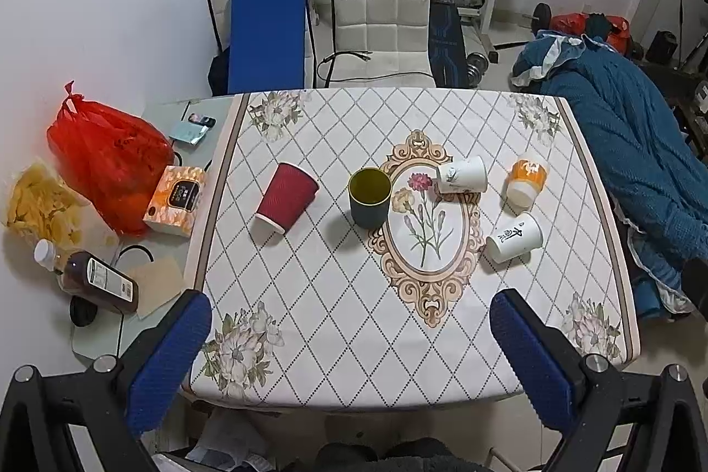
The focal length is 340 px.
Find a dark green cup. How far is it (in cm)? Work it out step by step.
Position in the image: (370, 186)
Edge pixels: (369, 167), (369, 229)
Span in pixels = 229 - 167 = 62 px
Real span ~ 11.1 cm
Distance = focal length * real span / span in pixels = 340 * 11.1 / 62 = 60.9 cm
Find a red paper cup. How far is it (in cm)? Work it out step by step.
Position in the image: (290, 191)
Edge pixels: (273, 227), (302, 169)
Span in pixels = sqrt((302 - 273)**2 + (227 - 169)**2) = 65 px
Real span ~ 11.3 cm
Distance = focal length * real span / span in pixels = 340 * 11.3 / 65 = 59.1 cm
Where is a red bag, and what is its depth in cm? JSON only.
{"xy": [113, 157], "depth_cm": 55.3}
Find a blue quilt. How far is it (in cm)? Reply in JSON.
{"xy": [560, 67], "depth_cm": 147.4}
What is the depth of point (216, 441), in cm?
80.0
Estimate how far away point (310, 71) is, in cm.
131.6
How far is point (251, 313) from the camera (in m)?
0.539
